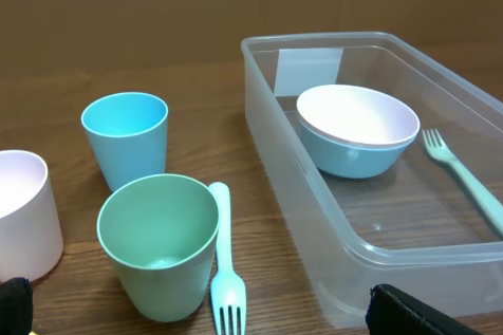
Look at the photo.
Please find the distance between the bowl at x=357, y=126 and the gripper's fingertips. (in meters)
0.344
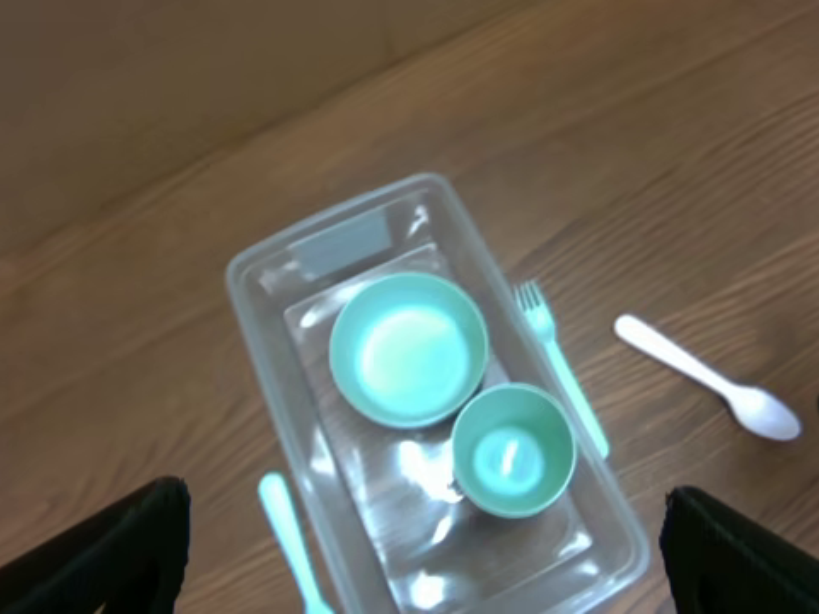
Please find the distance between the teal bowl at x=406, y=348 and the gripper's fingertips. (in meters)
0.372
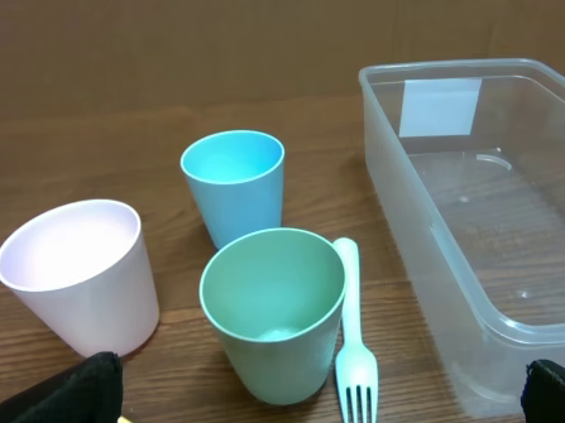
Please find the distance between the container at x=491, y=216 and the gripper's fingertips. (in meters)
0.325
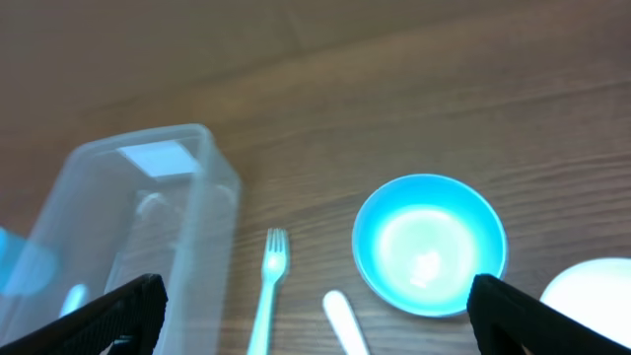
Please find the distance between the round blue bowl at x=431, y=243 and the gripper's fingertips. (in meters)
0.239
